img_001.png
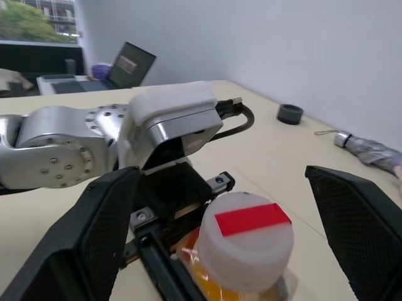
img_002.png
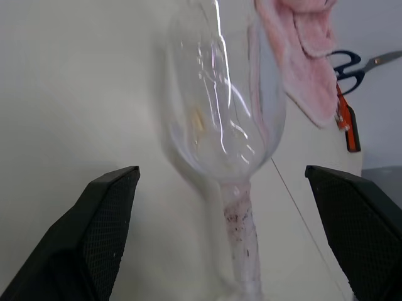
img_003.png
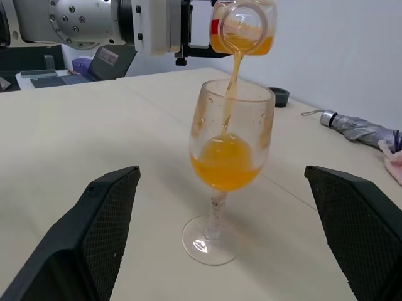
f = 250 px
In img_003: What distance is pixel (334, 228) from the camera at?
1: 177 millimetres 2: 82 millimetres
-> 2
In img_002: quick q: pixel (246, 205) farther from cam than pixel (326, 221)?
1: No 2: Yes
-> 2
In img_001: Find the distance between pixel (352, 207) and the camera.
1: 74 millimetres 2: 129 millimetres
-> 1
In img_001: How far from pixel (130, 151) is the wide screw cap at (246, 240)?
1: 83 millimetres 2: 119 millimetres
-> 1
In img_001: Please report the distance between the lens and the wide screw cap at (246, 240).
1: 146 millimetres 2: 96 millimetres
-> 2
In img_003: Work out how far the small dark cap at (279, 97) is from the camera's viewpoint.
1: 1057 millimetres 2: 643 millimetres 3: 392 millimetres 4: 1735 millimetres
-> 2
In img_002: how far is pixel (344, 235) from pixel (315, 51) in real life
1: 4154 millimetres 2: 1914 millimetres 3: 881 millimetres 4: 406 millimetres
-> 4
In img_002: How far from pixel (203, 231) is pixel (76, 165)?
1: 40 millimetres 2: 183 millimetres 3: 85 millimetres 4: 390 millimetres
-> 3
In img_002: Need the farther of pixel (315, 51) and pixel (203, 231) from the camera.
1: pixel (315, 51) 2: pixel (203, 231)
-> 1
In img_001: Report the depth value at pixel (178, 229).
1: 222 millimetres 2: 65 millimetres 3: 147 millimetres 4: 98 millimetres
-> 3
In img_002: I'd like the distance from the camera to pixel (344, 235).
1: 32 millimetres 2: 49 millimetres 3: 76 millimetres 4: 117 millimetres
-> 3
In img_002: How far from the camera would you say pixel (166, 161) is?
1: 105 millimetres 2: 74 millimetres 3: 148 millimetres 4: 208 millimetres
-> 3
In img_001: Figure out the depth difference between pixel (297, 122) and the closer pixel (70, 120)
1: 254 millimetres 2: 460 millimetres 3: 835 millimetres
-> 2
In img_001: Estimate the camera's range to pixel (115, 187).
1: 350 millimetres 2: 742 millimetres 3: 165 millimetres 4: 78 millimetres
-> 4
